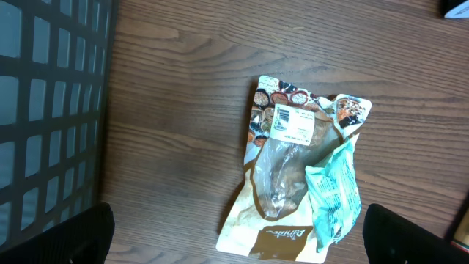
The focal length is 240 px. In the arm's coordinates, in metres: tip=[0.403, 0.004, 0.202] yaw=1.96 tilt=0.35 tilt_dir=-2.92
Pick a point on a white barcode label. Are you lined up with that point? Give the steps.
White barcode label: at (292, 129)
Going straight down, the gripper lands at: (225, 141)
Error right in the picture ≈ 0.077 m
Error up in the picture ≈ 0.018 m
Picture right, in the arm's axes = (cos(yaw), sin(yaw)) = (cos(1.96), sin(1.96)) = (-0.379, 0.925)
Picture up, in the arm's axes = (-sin(yaw), cos(yaw)) = (-0.925, -0.379)
Move = error right * picture right + error up * picture up = 0.077 * (-0.379, 0.925) + 0.018 * (-0.925, -0.379) = (-0.046, 0.064) m
Target = tip + move = (0.403, 0.004) + (-0.046, 0.064) = (0.357, 0.068) m
Length of the move = sqrt((-0.046)^2 + 0.064^2) = 0.079 m
Lined up (within 0.02 m)? 0.079 >= 0.02, so no
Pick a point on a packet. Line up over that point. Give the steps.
Packet: at (295, 211)
Going straight down, the gripper lands at: (225, 141)
Error right in the picture ≈ 0.088 m
Error up in the picture ≈ -0.084 m
Picture right, in the arm's axes = (cos(yaw), sin(yaw)) = (cos(1.96), sin(1.96)) = (-0.379, 0.925)
Picture up, in the arm's axes = (-sin(yaw), cos(yaw)) = (-0.925, -0.379)
Move = error right * picture right + error up * picture up = 0.088 * (-0.379, 0.925) + (-0.084) * (-0.925, -0.379) = (0.044, 0.113) m
Target = tip + move = (0.403, 0.004) + (0.044, 0.113) = (0.447, 0.117) m
Length of the move = sqrt(0.044^2 + 0.113^2) = 0.121 m
Lined up already (within 0.02 m)? 0.121 >= 0.02, so no
